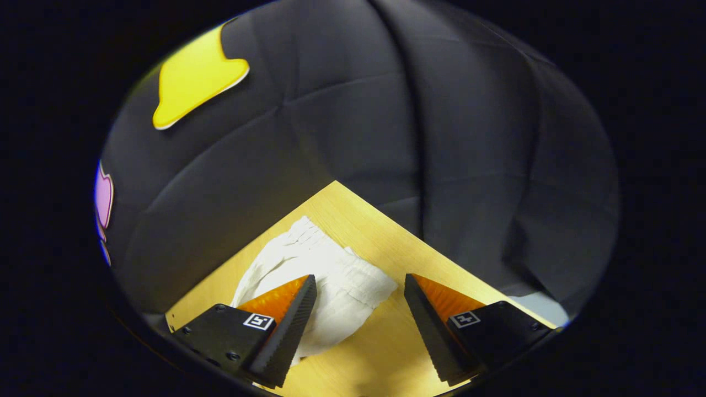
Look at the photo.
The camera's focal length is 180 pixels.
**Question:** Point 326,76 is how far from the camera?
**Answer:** 21.8 cm

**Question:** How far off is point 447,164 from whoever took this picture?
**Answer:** 44.6 cm

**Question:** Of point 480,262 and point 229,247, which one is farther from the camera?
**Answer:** point 480,262

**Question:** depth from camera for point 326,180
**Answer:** 36.7 cm

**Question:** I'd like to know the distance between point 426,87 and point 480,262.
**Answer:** 67.4 cm

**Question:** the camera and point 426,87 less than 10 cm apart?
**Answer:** no

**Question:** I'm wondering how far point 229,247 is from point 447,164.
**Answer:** 60.9 cm

